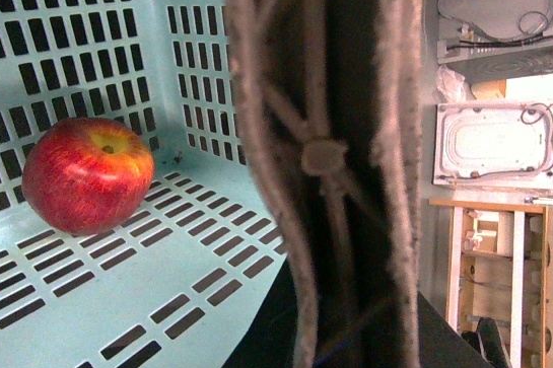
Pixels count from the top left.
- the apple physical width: 2.8 inches.
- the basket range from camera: 9.2 inches.
